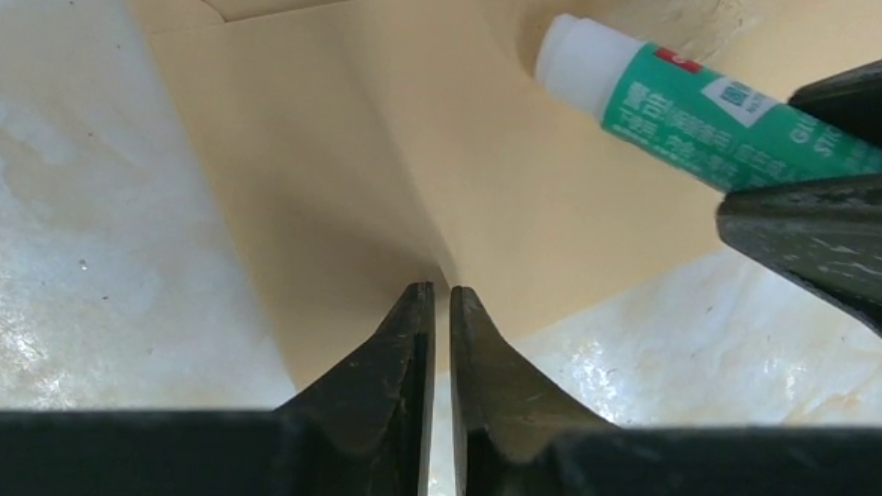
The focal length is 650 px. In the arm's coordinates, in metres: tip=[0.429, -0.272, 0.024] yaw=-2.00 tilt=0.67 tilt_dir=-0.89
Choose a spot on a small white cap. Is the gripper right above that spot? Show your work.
Small white cap: pixel (588, 51)
Where the gripper would land: (430, 292)
Error right in the image ≈ 0.025 m
Error up in the image ≈ 0.056 m
Image right, in the arm's axes = (cos(yaw), sin(yaw)) = (cos(-2.00), sin(-2.00)) = (-0.416, -0.909)
Image up, in the arm's axes = (-sin(yaw), cos(yaw)) = (0.909, -0.416)
Move = error right × image right + error up × image up = 0.025 × (-0.416, -0.909) + 0.056 × (0.909, -0.416) = (0.041, -0.046) m
Target = tip + move = (0.429, -0.272) + (0.041, -0.046) = (0.470, -0.318) m
Distance to move = √(0.041² + (-0.046)²) = 0.062 m
Lined up (within 0.02 m)? 0.062 ≥ 0.02, so no
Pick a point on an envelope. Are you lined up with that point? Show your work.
Envelope: pixel (401, 167)
Where the gripper would land: (430, 292)
Error right in the image ≈ -0.007 m
Error up in the image ≈ 0.031 m
Image right, in the arm's axes = (cos(yaw), sin(yaw)) = (cos(-2.00), sin(-2.00)) = (-0.416, -0.909)
Image up, in the arm's axes = (-sin(yaw), cos(yaw)) = (0.909, -0.416)
Move = error right × image right + error up × image up = -0.007 × (-0.416, -0.909) + 0.031 × (0.909, -0.416) = (0.031, -0.007) m
Target = tip + move = (0.429, -0.272) + (0.031, -0.007) = (0.460, -0.279) m
Distance to move = √(0.031² + (-0.007)²) = 0.032 m
Lined up (within 0.02 m)? 0.032 ≥ 0.02, so no
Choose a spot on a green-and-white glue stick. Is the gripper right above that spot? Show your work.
Green-and-white glue stick: pixel (694, 117)
Where the gripper would land: (430, 292)
Error right in the image ≈ 0.036 m
Error up in the image ≈ 0.045 m
Image right, in the arm's axes = (cos(yaw), sin(yaw)) = (cos(-2.00), sin(-2.00)) = (-0.416, -0.909)
Image up, in the arm's axes = (-sin(yaw), cos(yaw)) = (0.909, -0.416)
Move = error right × image right + error up × image up = 0.036 × (-0.416, -0.909) + 0.045 × (0.909, -0.416) = (0.026, -0.051) m
Target = tip + move = (0.429, -0.272) + (0.026, -0.051) = (0.455, -0.323) m
Distance to move = √(0.026² + (-0.051)²) = 0.057 m
Lined up (within 0.02 m)? 0.057 ≥ 0.02, so no
